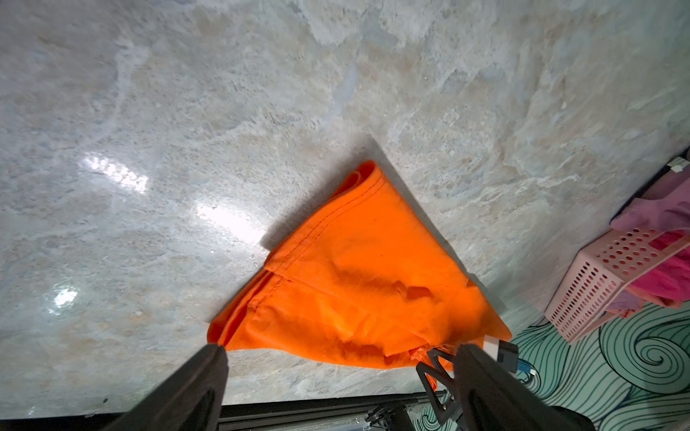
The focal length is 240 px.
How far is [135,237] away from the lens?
0.149 m

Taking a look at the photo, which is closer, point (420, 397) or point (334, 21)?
point (334, 21)

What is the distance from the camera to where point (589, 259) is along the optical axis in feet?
1.499

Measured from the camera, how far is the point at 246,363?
270 mm

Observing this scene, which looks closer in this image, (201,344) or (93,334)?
(93,334)

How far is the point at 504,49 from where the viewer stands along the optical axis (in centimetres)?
17.0

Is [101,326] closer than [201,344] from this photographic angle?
Yes

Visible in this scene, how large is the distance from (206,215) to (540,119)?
0.293m

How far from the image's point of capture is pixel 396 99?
16.2 centimetres

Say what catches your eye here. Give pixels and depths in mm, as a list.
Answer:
- grey marbled tabletop [187, 111]: 123 mm
- t-shirt [373, 279]: 253 mm

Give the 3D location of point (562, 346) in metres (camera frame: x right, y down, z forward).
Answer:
(0.635, 0.339, 0.691)

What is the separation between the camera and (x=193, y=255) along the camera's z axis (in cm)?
17.0

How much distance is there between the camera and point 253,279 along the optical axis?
20.0 cm

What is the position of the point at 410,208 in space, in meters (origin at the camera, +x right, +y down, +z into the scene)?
(0.062, -0.009, 0.214)

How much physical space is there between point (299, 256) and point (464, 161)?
0.546ft

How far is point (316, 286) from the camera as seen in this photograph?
0.222 m

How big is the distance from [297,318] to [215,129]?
17.7cm

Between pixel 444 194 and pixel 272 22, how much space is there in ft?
0.622
